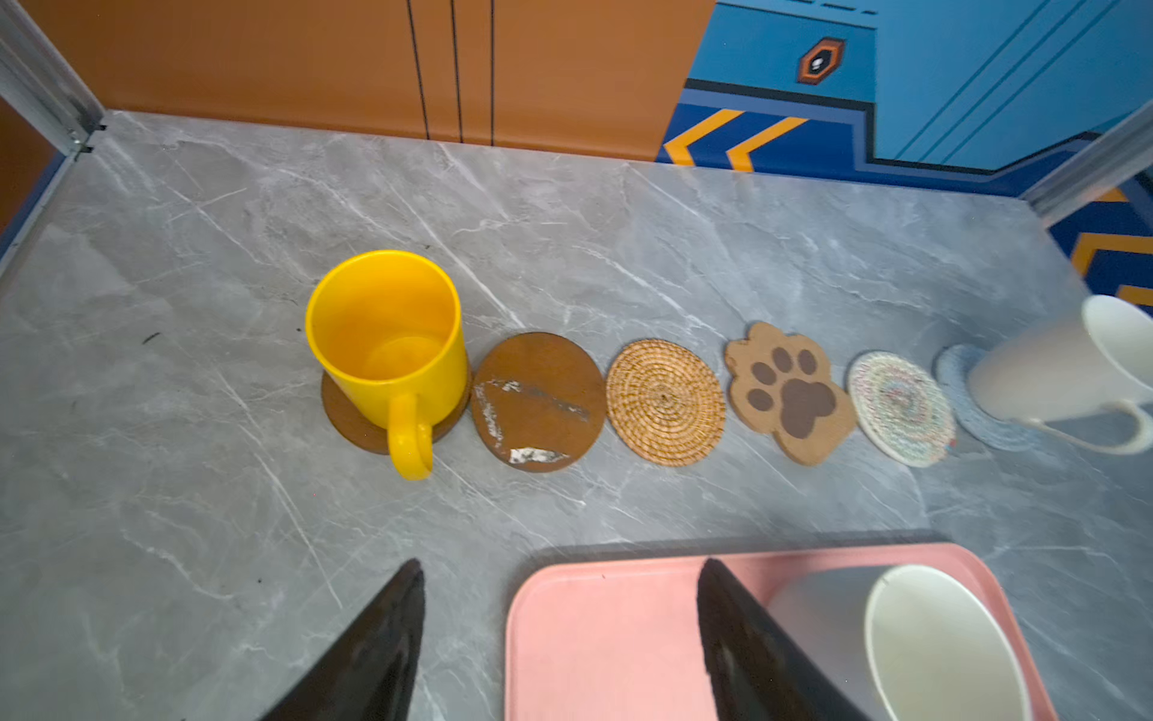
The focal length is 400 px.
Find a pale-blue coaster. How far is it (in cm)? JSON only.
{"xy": [958, 383], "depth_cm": 40.1}
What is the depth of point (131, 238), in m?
0.340
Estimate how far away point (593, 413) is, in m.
0.324
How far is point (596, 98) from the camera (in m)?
0.440
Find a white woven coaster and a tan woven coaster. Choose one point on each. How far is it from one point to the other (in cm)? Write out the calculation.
White woven coaster: at (901, 409), depth ≈ 37.7 cm
Tan woven coaster: at (665, 403), depth ≈ 34.4 cm
Offset in the image plane ≈ 23.0 cm
Depth offset = 37.7 - 34.4 = 3.3 cm
Distance = √(offset in the image plane² + depth offset²) = √(23.0² + 3.3²) = 23.2 cm
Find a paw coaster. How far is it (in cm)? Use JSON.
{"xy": [788, 394], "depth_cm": 36.5}
